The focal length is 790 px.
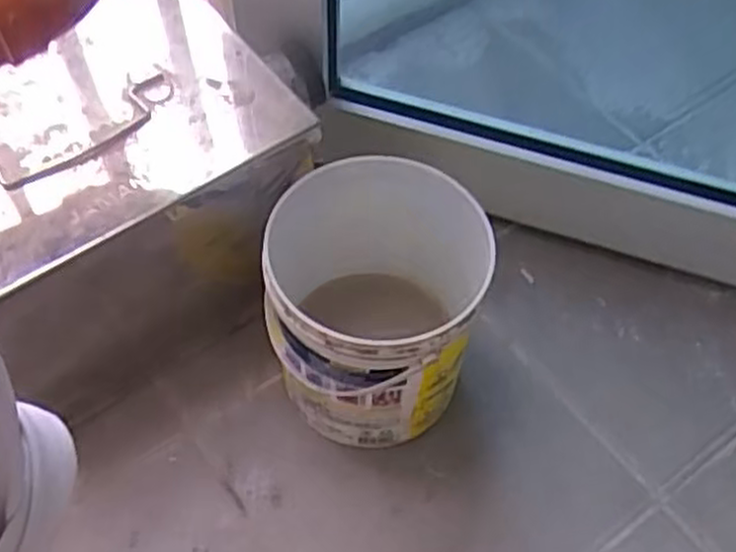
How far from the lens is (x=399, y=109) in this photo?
787 millimetres

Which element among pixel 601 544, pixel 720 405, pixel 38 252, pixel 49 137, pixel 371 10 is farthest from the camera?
pixel 371 10

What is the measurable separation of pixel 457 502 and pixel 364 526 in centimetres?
8.4

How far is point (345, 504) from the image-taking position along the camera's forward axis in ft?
2.202

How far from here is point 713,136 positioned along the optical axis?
3.008ft

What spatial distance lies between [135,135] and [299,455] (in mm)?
304

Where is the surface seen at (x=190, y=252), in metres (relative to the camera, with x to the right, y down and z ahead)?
(-0.153, -0.020, 0.675)

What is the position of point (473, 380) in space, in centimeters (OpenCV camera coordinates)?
(9.6, 9.5, 72.3)

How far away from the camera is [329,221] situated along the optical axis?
69.4 centimetres

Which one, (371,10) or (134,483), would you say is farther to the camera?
(371,10)

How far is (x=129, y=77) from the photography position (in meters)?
0.638

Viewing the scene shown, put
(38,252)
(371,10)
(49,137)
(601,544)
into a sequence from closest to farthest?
(38,252)
(49,137)
(601,544)
(371,10)

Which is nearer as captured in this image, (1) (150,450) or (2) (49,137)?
(2) (49,137)

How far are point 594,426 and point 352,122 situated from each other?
0.366m

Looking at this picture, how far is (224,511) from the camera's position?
665 mm

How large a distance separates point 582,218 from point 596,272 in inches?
2.24

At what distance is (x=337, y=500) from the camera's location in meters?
0.673

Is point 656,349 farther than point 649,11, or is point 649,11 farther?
point 649,11

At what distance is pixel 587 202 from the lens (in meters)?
0.785

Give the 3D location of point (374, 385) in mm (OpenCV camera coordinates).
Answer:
(5, 82, 589)

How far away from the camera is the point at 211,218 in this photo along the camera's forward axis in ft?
2.118

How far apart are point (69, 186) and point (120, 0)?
0.165 m

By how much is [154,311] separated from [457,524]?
1.073 feet
